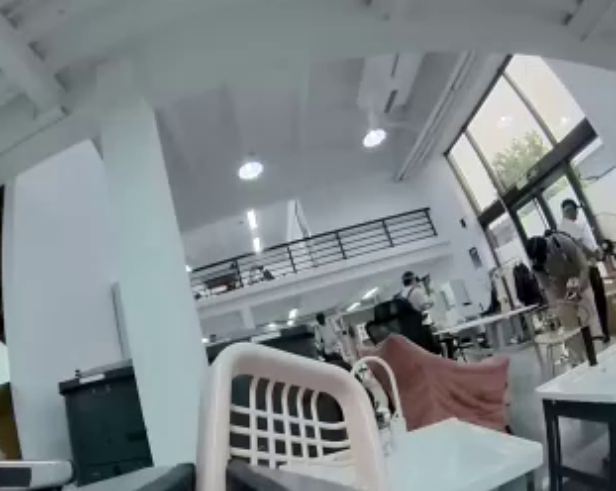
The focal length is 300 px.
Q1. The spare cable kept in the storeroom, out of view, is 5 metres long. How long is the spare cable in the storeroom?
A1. 5 metres

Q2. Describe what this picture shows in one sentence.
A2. A tilted view of a bright, high-ceilinged workspace with people near tables, an upper level with a railing, and tall windows on the right.

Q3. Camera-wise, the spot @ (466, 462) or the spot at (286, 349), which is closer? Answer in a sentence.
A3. That would be the spot @ (466, 462).

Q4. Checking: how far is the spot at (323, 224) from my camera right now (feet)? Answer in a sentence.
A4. I'd say 24.5 ft.

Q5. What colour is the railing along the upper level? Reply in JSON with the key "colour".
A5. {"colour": "black"}

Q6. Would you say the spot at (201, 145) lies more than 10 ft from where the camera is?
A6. Yep

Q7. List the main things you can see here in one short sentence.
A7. There are people, tables, a plastic basket-like item with a grid, reddish fabric, a pillar, ceiling lights and large windows.

